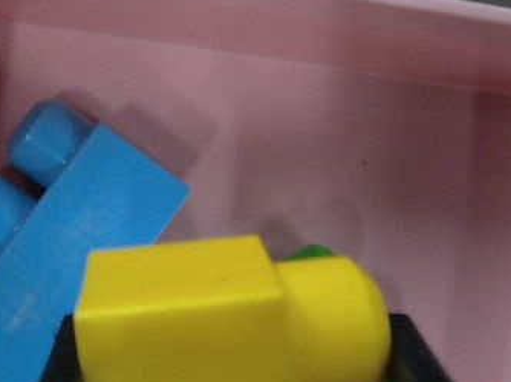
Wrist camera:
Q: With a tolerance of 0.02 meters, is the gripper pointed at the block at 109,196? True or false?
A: false
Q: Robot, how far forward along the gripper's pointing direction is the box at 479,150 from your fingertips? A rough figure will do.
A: Looks like 12 centimeters.
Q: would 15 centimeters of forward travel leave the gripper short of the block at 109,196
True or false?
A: false
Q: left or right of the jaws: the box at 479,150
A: I'd say right.
